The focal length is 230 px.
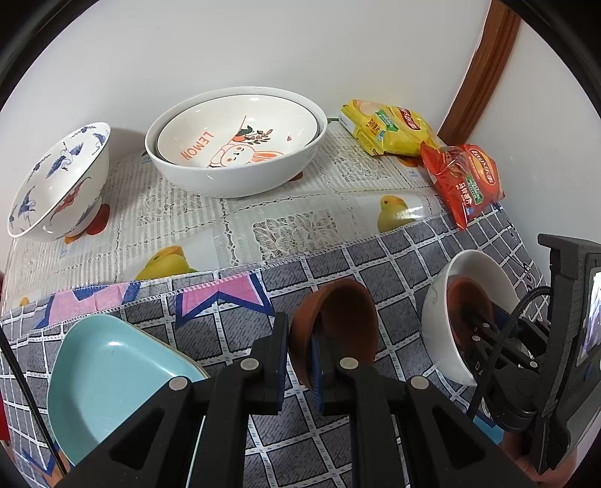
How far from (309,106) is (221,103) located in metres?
0.120

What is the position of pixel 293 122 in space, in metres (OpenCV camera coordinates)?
(-0.005, -0.173, 0.252)

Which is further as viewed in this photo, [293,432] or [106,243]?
[106,243]

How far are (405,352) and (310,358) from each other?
0.127m

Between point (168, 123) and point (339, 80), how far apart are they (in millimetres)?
273

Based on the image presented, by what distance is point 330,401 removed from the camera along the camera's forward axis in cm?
6.2

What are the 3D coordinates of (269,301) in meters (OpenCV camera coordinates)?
(-0.022, 0.032, 0.184)

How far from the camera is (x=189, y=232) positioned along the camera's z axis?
20.6 centimetres

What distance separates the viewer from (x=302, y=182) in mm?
257

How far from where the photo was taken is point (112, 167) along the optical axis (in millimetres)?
243

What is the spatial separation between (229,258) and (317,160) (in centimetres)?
17.5

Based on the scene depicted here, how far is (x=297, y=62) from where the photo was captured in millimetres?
246

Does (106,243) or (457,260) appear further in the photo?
(106,243)

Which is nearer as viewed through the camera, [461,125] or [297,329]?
[297,329]

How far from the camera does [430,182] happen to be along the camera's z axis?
0.298 m

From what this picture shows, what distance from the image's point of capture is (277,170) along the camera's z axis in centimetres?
18.5

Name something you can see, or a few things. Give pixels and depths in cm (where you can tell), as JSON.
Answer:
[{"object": "large white bowl", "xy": [240, 179], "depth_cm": 17.6}, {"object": "blue-and-white crane bowl", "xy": [56, 179]}, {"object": "light blue dish", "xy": [109, 378]}, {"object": "small brown bowl", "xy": [338, 323], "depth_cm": 13.3}]

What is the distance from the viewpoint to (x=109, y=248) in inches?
7.34
